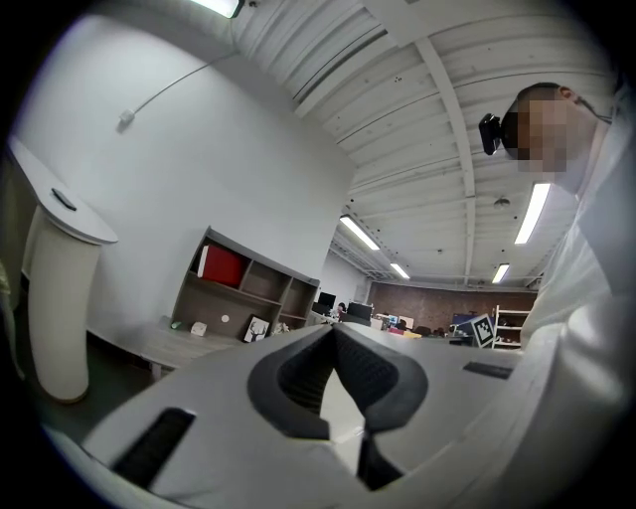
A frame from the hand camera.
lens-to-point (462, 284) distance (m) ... 3.50
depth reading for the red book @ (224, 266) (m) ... 0.72
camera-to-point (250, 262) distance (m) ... 0.84
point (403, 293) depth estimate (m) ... 4.82
